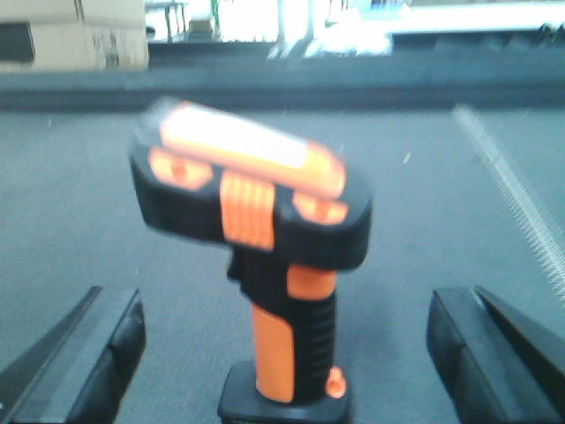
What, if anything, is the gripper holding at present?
Nothing; its fingers are empty.
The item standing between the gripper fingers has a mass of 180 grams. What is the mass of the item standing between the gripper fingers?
The item has a mass of 180 grams.
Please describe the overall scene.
A black and orange handheld device stands upright on a dark grey surface, with a dark gripper finger on either side of the view. A pale strip runs along the surface at the right, and a blurred background with a cardboard-coloured box at the upper left lies beyond a dark edge.
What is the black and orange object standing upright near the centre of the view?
It appears to be a handheld tool or device with a wide head, a narrow grip and a flat base.
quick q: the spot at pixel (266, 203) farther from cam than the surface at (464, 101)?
No
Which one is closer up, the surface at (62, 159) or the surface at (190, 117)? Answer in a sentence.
The surface at (190, 117) is nearer the lens.
